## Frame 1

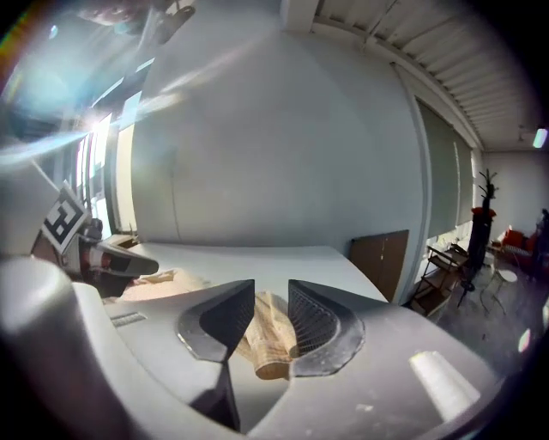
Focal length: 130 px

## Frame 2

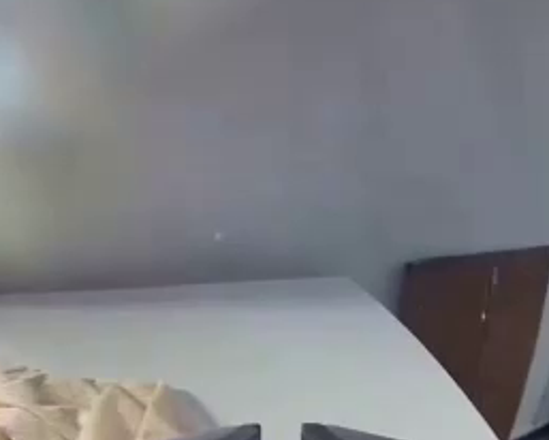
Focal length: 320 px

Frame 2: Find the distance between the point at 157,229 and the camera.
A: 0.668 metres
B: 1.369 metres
A
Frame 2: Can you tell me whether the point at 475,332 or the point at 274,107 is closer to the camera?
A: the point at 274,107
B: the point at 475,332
A
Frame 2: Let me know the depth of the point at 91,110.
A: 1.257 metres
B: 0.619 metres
B
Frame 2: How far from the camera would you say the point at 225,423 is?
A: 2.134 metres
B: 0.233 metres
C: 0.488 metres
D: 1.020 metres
B
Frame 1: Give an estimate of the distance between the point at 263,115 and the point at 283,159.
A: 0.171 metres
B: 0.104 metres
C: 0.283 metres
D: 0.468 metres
C
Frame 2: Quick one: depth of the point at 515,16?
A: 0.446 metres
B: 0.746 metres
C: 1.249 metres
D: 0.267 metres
B
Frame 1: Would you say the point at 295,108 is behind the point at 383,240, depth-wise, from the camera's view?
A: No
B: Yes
A
